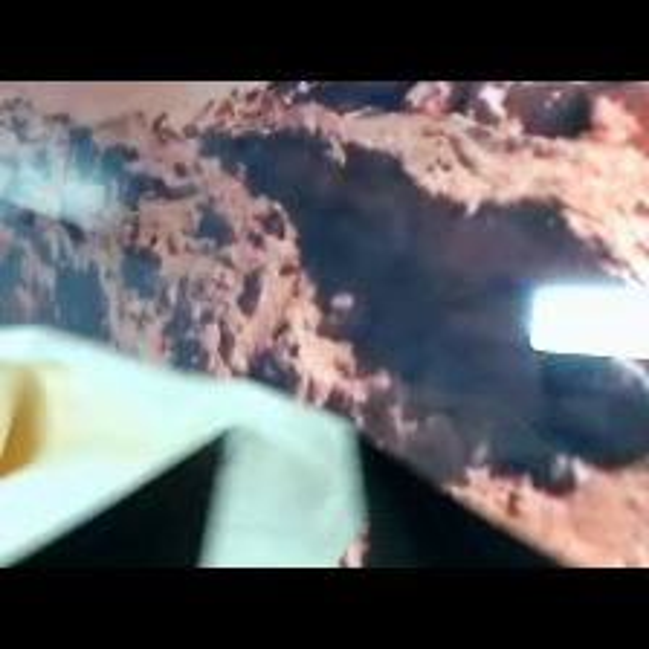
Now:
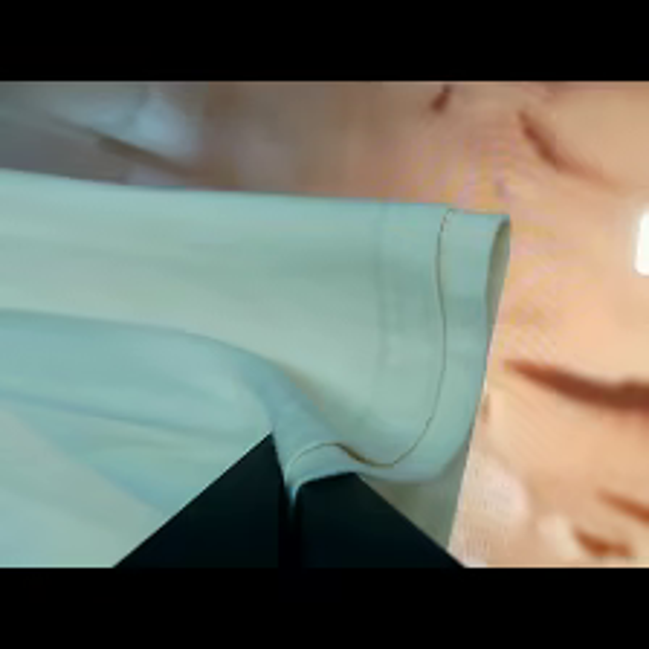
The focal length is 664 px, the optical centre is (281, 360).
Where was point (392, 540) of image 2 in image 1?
on the gripper
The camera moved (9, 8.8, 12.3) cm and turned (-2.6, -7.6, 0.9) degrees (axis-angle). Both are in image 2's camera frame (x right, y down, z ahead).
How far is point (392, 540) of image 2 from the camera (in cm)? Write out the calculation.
In image 1: it moves with the camera, so can't triangulate
Estimated depth: about 13.4 cm
